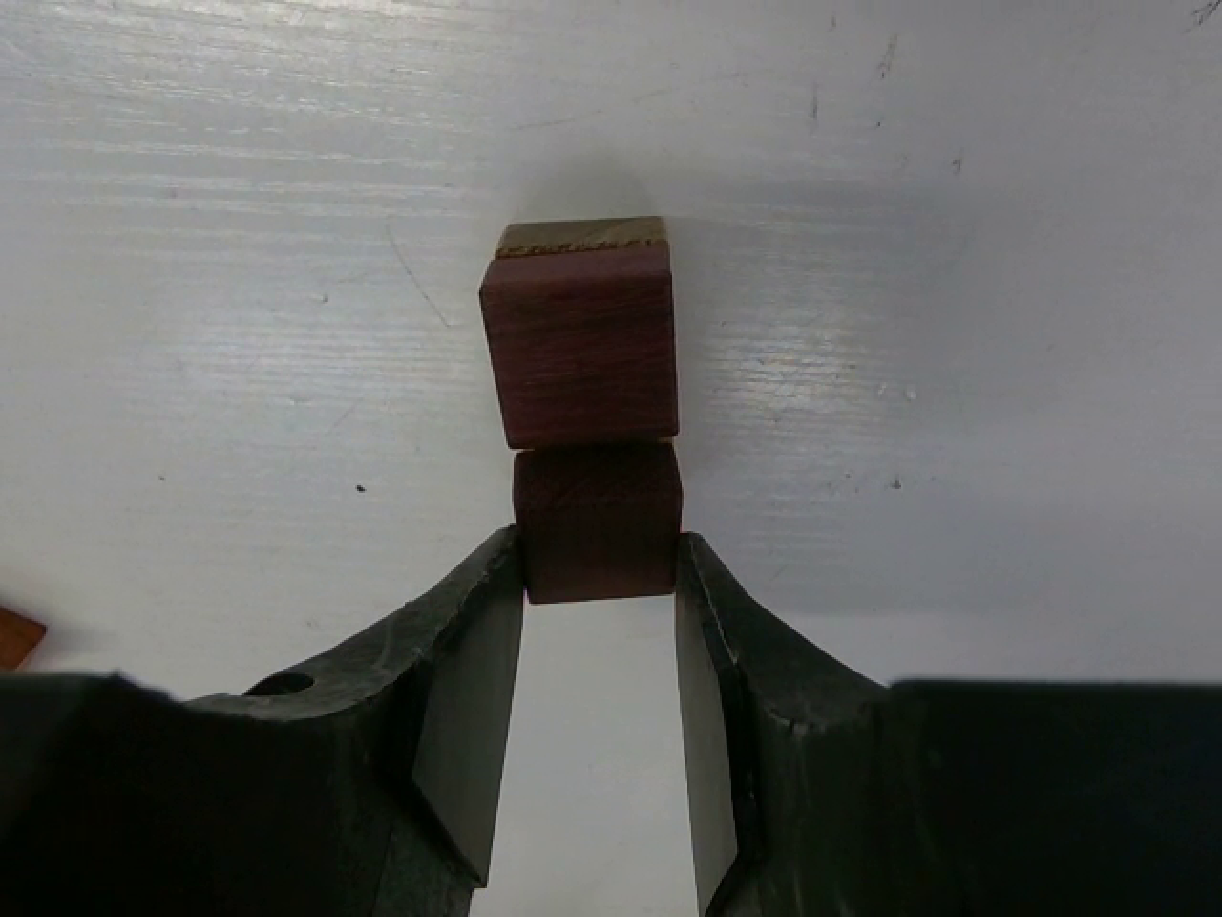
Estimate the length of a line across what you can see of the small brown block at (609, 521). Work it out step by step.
Real size ≈ 3.0 cm
Edges: (520, 528), (680, 517)
Size in the image = √((680 − 520)² + (528 − 517)²) = 160 px
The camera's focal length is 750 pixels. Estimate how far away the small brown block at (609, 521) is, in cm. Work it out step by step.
Distance = focal length × real size / size in the image = 750 × 3.0 / 160 = 14.1 cm
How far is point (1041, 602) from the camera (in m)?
0.194
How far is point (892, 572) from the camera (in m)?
0.186
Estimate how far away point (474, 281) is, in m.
0.143
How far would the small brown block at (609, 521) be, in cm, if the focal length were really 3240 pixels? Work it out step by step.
Distance = focal length × real size / size in the image = 3240 × 3.0 / 160 = 60.8 cm
